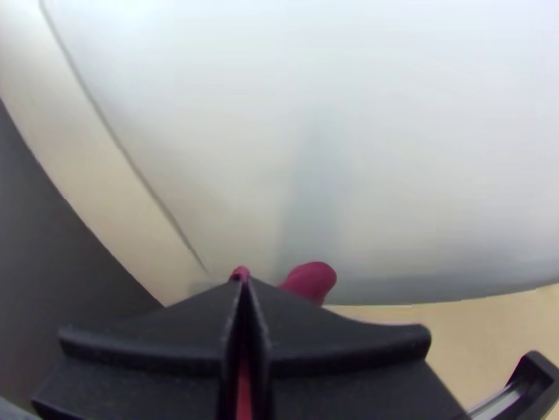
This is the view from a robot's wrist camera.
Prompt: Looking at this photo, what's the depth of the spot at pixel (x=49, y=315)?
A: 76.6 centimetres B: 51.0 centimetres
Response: A

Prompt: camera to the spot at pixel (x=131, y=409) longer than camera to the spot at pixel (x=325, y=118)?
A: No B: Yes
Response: A

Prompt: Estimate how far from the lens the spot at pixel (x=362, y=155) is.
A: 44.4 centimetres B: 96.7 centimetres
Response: A

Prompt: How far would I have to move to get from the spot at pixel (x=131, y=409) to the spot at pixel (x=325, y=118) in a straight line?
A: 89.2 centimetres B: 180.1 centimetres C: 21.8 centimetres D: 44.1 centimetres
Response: D

